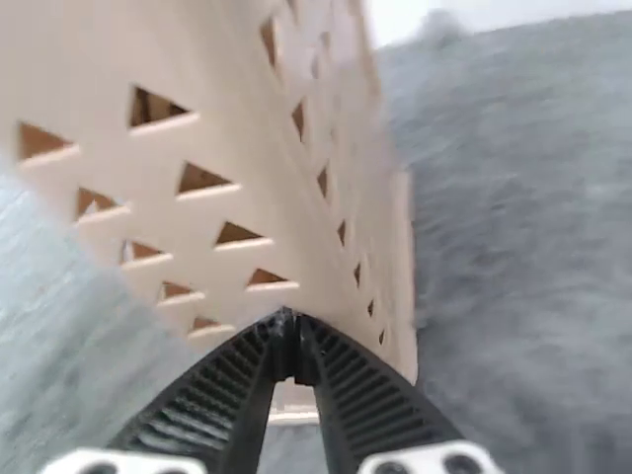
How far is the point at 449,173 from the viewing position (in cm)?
23.4

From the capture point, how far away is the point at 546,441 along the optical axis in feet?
0.459

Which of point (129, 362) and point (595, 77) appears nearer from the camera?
point (129, 362)

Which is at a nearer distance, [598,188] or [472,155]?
[598,188]

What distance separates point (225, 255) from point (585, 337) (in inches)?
5.01

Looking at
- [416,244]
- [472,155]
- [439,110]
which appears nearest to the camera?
[416,244]

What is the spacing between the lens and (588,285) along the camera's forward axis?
16.9cm

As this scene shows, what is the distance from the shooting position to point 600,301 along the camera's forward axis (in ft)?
0.536

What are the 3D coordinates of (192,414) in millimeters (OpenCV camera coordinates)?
(-26, 34, 87)

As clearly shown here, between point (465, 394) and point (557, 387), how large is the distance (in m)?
0.030

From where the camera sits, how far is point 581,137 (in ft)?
0.726

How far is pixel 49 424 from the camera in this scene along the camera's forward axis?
0.681 feet

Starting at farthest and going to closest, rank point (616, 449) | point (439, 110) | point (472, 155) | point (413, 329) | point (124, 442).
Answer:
point (439, 110) → point (472, 155) → point (413, 329) → point (616, 449) → point (124, 442)

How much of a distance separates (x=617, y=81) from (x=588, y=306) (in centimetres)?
14.8

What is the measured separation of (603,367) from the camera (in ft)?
0.487

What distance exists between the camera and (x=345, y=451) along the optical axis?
3.16 inches

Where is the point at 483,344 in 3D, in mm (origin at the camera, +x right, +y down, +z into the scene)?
(59, 40, 167)

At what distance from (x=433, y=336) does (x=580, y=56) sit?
0.204 m

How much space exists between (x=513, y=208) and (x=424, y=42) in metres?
0.188

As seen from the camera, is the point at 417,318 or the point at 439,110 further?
the point at 439,110

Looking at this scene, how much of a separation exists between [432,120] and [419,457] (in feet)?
0.746

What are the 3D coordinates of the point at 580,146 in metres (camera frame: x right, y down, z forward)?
(0.123, -0.044, 0.217)

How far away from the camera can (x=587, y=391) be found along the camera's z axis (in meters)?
0.145
